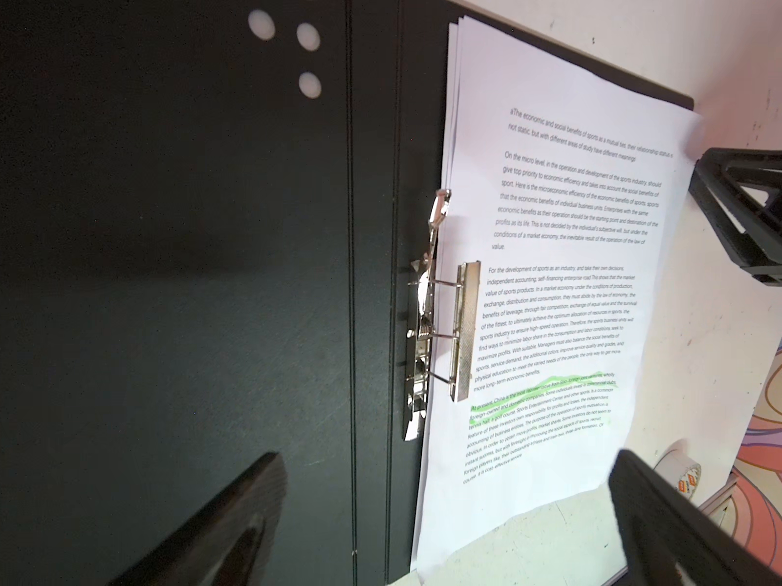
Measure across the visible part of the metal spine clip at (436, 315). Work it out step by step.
Physical size ≈ 3.2 cm
Edges: (414, 314), (475, 317)
Size in the image = sqrt((475 - 414)^2 + (317 - 314)^2) = 61 px
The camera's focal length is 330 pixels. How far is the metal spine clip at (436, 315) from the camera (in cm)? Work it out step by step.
Depth = focal length * physical size / size in the image = 330 * 3.2 / 61 = 17.3 cm
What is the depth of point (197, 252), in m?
0.121
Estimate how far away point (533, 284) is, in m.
0.211
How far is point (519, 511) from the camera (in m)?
0.278
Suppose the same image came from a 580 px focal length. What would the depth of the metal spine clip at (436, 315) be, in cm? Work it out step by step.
Depth = focal length * physical size / size in the image = 580 * 3.2 / 61 = 30.4 cm
